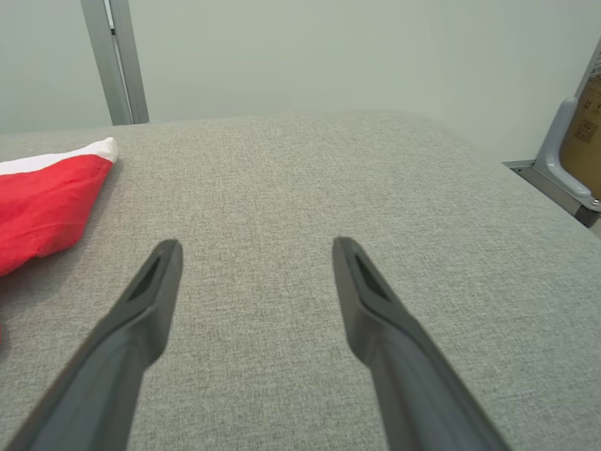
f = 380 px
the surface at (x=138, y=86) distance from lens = 25.1 inches
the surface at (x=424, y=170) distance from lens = 13.8 inches
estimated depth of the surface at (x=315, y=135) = 15.5 inches
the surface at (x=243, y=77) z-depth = 27.0 inches
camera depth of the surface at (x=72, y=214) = 8.7 inches
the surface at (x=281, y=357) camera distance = 7.6 inches
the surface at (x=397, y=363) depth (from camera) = 3.0 inches
